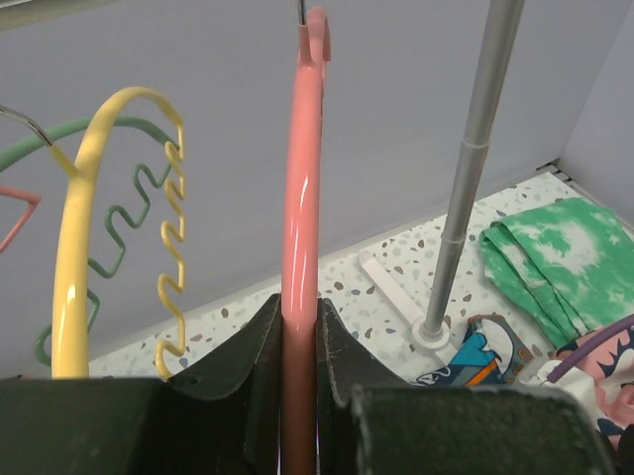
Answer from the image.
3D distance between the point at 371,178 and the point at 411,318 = 23.6 centimetres.
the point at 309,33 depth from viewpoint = 16.0 centimetres.
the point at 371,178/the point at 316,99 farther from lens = The point at 371,178.
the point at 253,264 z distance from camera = 67.9 centimetres.
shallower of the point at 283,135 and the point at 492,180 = The point at 283,135.
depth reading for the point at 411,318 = 61.1 centimetres.
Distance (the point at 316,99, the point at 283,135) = 38.5 centimetres.
